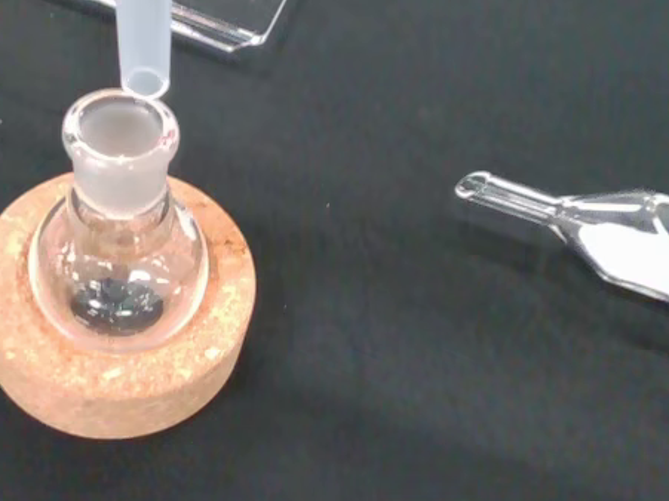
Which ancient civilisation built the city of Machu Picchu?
The Inca

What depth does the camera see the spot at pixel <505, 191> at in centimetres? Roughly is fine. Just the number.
33

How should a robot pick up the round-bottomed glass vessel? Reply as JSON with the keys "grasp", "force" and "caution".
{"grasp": "around the neck, just below the rim", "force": "gentle but steady", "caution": "keep it upright and set it back in a ring, since its rounded base can roll"}

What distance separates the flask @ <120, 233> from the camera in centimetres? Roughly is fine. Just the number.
23

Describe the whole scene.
A clear glass flask rests in a cork ring on a dark surface, with a pale, translucent tube-like piece just above its mouth. On the right is a partly visible glass piece with a narrow open end and something white in its wider part. The edge of another clear object shows at the top.

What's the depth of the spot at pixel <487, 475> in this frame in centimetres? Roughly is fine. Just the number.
28

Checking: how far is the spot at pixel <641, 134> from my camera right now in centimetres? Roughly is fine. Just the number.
39

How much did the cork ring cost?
The photo can't tell us.

